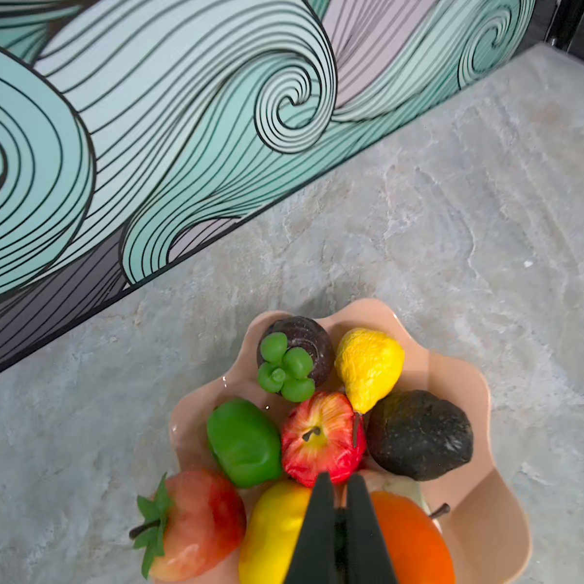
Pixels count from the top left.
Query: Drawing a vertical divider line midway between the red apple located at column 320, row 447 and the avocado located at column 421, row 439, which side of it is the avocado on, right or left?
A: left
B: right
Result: B
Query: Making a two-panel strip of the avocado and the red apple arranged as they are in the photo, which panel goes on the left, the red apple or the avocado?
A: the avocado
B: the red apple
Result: B
